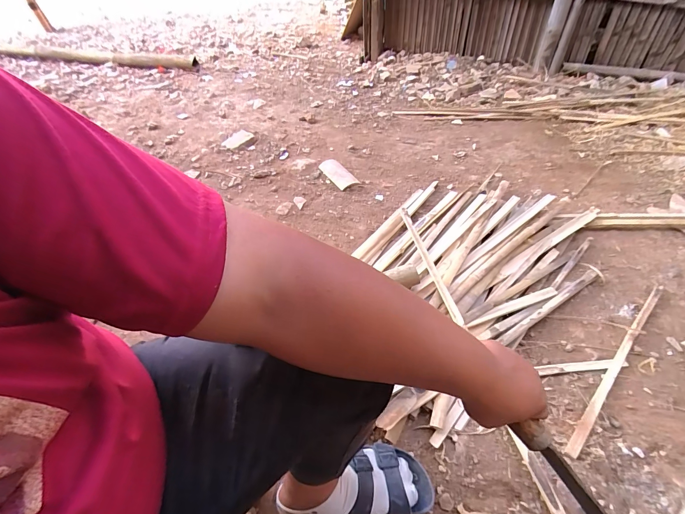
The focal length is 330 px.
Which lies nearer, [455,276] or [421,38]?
[455,276]

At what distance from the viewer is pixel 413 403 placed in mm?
644

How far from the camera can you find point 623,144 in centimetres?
133.5

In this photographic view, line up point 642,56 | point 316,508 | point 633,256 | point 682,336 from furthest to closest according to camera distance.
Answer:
point 642,56, point 633,256, point 682,336, point 316,508

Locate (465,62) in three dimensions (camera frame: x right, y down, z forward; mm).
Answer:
(707, -1121, 1901)

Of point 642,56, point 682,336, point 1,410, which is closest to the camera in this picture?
point 1,410

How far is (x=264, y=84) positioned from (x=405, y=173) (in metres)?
1.25

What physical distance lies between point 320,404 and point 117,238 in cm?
23.5

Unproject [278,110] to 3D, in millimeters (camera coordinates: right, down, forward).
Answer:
(-344, -781, 1765)

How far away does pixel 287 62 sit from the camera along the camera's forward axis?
2.26 m

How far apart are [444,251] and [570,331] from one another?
354 mm

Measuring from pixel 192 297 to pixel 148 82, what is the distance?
252.7cm

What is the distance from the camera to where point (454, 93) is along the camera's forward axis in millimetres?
1742

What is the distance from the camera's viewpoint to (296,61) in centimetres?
224.5

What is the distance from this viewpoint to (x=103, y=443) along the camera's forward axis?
8.82 inches

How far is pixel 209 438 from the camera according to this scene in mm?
311

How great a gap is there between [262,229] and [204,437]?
0.21 meters

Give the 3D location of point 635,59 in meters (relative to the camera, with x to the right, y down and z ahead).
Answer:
(1.473, -0.991, 1.661)

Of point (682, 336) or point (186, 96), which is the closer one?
point (682, 336)

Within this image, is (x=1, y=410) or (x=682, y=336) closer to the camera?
(x=1, y=410)

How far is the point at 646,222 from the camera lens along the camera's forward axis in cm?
101.9

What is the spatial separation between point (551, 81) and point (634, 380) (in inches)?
63.76

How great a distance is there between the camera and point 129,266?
0.618ft
